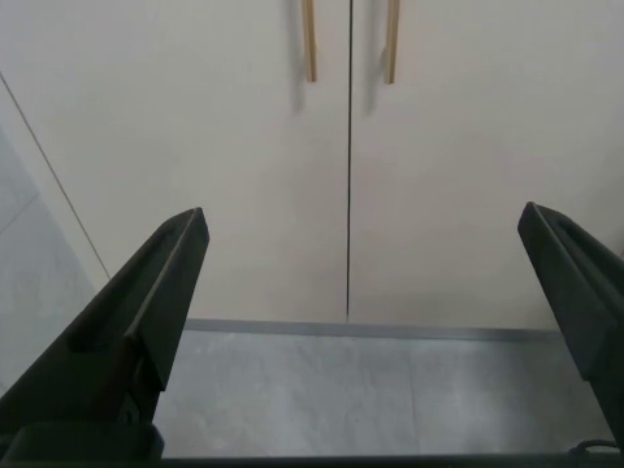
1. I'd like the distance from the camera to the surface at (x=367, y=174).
Around 20.4 inches.
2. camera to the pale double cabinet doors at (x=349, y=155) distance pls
The depth is 19.9 inches.
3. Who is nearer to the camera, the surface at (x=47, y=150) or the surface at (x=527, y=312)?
the surface at (x=47, y=150)
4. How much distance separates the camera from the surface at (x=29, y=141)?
21.2 inches.
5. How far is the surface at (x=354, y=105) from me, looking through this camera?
The camera is 18.1 inches from the surface at (x=354, y=105).
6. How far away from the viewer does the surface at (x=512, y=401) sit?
That's 28.1 inches.
